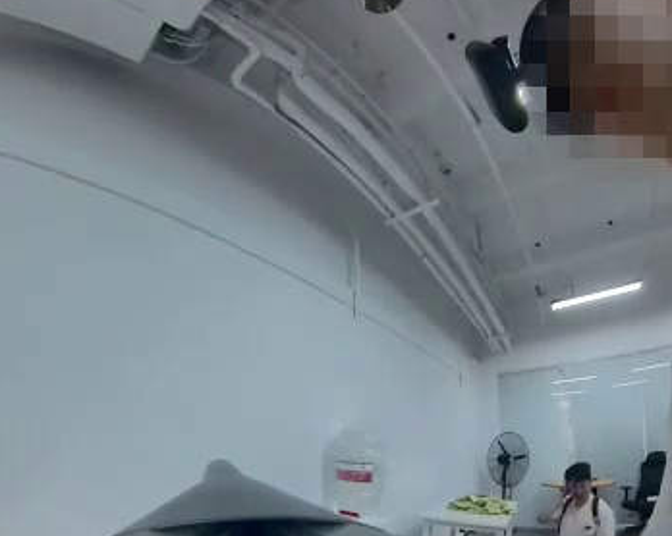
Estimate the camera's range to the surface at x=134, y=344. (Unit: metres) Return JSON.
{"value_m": 0.826}
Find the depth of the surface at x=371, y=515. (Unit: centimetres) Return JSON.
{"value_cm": 117.2}
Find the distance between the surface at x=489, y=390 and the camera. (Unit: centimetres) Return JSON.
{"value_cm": 468.7}
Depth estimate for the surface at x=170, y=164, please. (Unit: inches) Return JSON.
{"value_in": 51.2}
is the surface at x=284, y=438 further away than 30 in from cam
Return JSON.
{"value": true}
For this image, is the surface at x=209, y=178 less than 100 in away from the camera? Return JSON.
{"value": true}
